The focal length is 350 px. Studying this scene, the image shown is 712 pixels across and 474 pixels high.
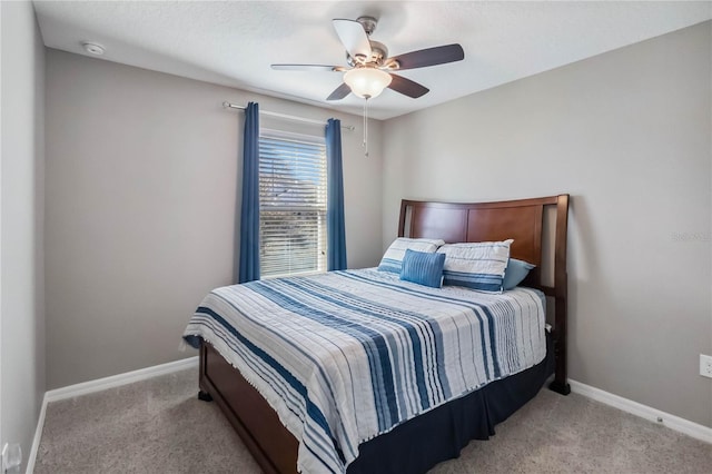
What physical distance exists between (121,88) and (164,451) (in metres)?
2.62

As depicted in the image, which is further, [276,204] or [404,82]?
[276,204]

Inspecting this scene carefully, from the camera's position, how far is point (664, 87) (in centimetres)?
230

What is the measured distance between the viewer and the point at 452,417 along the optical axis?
6.24 feet

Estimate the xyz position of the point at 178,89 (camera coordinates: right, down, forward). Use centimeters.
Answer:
(-153, -127, 303)

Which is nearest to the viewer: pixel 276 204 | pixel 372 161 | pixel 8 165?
pixel 8 165

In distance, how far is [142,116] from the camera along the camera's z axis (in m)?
2.87

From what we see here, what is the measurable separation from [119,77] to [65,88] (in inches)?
14.6

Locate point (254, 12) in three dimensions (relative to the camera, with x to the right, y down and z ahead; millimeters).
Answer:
(-601, -1323, 2078)

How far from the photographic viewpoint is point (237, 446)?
206 centimetres

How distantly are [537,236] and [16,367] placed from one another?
10.9ft

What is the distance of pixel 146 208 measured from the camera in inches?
114

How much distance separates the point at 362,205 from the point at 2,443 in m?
3.48

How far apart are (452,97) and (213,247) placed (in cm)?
275

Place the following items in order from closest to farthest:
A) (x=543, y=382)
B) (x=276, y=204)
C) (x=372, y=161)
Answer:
(x=543, y=382), (x=276, y=204), (x=372, y=161)

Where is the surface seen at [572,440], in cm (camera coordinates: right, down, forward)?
(130, 122, 212)

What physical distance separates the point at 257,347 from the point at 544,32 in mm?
2601

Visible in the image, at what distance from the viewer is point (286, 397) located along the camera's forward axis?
5.02 ft

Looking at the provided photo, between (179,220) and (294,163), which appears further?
(294,163)

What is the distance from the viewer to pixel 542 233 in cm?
288

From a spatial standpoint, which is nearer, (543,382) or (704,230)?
(704,230)

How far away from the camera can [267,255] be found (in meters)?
3.65

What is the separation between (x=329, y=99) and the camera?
2.79 m
